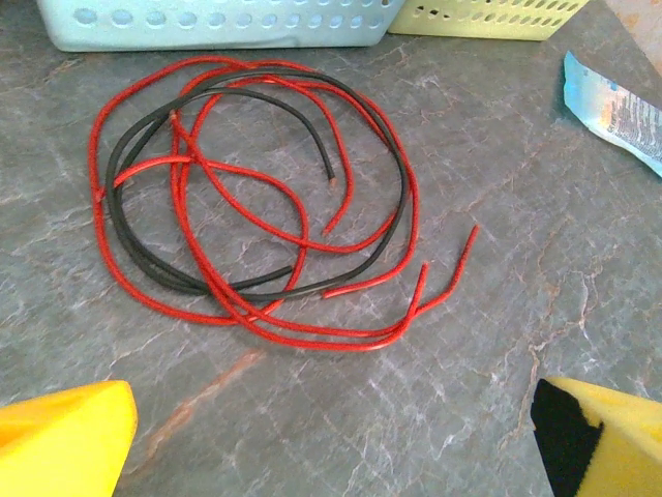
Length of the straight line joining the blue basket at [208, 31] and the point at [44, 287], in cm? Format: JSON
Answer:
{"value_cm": 14.5}
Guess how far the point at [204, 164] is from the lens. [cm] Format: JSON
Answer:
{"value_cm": 18.2}
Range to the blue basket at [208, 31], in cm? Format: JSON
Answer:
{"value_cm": 20.8}
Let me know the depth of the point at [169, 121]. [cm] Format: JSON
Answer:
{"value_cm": 19.8}
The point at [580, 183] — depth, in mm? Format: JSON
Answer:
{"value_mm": 308}
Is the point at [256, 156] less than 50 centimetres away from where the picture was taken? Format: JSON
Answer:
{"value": true}
